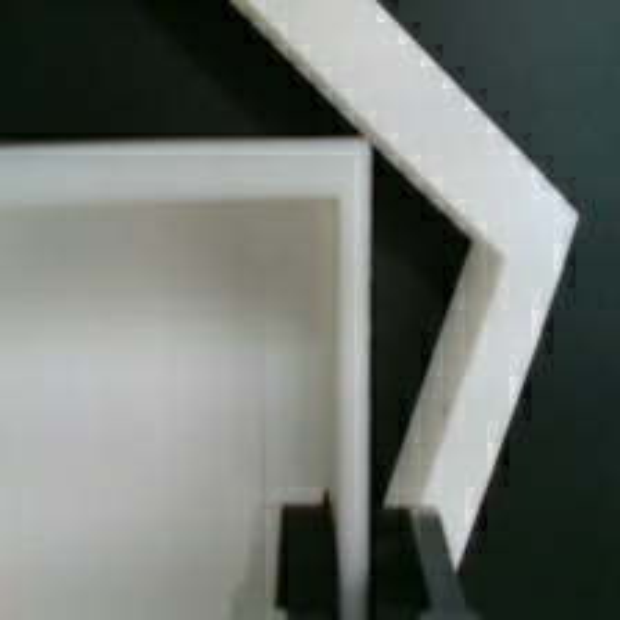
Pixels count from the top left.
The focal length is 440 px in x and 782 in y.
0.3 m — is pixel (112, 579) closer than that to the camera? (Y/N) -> Y.
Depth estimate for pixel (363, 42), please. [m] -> 0.145 m.
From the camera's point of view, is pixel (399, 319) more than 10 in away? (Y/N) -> N.
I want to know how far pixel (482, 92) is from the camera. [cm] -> 17.7 cm.
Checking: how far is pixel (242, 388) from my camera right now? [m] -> 0.136 m.
